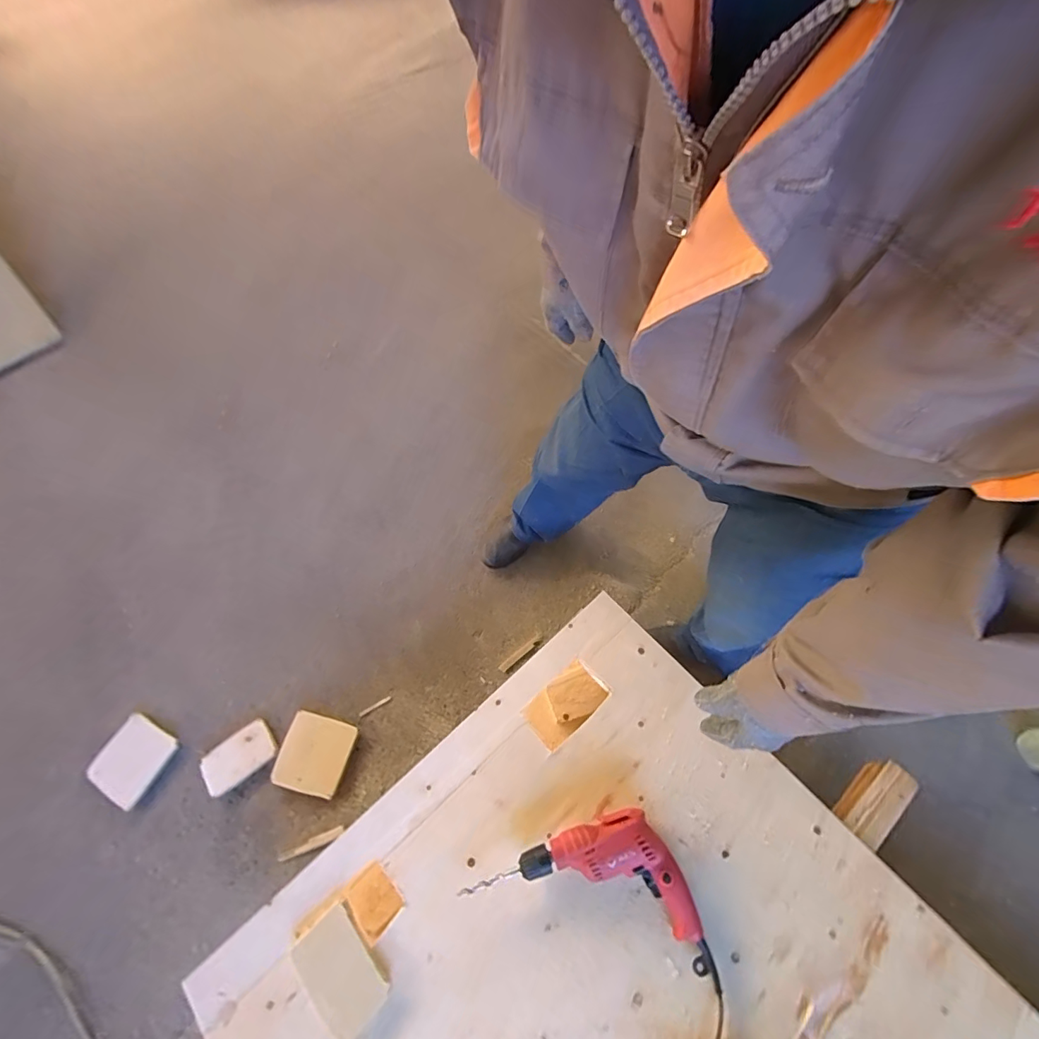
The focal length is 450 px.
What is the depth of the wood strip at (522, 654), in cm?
112.2
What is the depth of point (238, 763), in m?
1.008
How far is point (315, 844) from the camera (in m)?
0.958
